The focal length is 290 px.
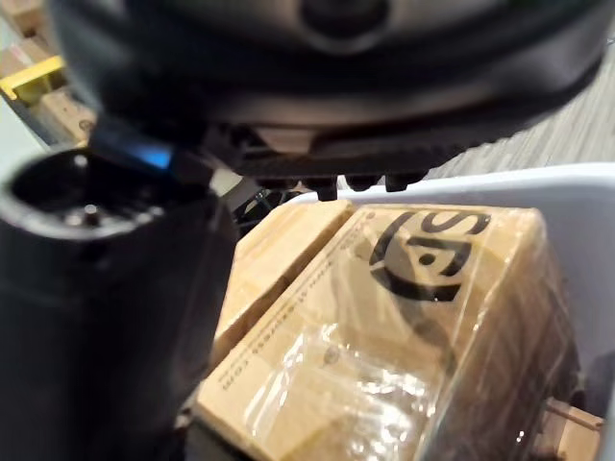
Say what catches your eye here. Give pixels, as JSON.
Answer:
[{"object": "wrapped box", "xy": [384, 326]}]

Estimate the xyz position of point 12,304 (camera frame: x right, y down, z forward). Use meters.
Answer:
(-0.046, 0.010, 0.043)

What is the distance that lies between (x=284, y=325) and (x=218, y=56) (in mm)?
138

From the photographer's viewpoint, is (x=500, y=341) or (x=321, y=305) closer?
(x=500, y=341)

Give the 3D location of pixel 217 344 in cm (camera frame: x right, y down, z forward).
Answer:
(-6.2, 6.7, 18.5)

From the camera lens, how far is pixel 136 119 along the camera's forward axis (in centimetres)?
5.1

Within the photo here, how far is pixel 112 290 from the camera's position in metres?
0.047

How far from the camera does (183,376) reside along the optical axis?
0.063 m

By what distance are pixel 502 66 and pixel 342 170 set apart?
39 millimetres

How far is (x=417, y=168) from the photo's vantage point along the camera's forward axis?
7.6 cm

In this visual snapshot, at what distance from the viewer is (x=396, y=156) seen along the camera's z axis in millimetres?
68

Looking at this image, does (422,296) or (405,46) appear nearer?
(405,46)

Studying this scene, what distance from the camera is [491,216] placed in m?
0.156

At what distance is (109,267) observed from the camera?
4.6cm

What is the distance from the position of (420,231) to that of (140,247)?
153 millimetres

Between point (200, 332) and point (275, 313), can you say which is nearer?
point (200, 332)

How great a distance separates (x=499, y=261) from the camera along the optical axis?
0.439 feet

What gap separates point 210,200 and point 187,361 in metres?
0.035
